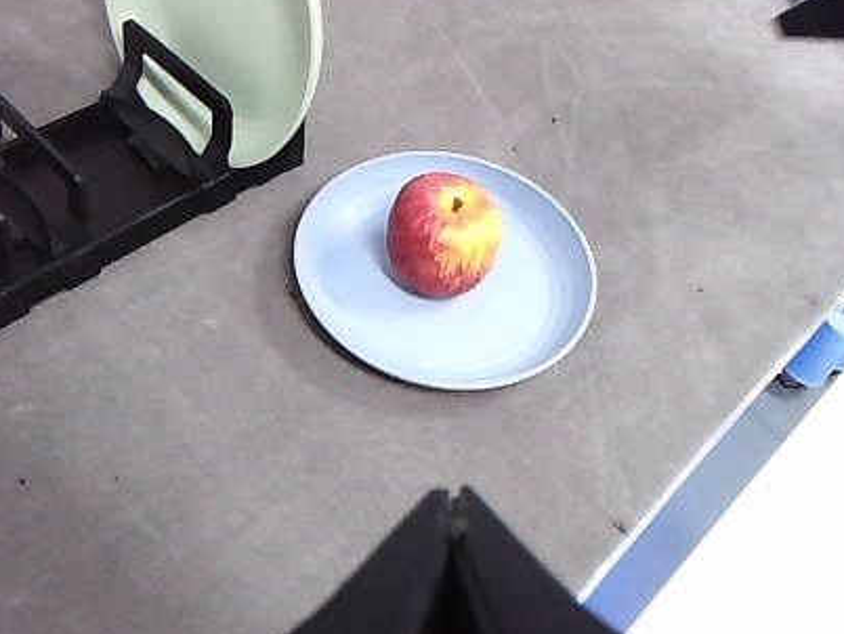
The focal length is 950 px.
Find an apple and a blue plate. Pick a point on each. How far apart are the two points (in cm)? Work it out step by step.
Apple: pixel (446, 225), depth ≈ 58.3 cm
Blue plate: pixel (488, 336), depth ≈ 60.4 cm
Gap in the image plane ≈ 7.4 cm
Depth gap = 60.4 − 58.3 = 2.1 cm
Distance = √(gap in the image plane² + depth gap²) = √(7.4² + 2.1²) = 7.7 cm
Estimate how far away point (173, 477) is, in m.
0.524
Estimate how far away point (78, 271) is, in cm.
58.3
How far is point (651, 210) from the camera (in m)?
0.700
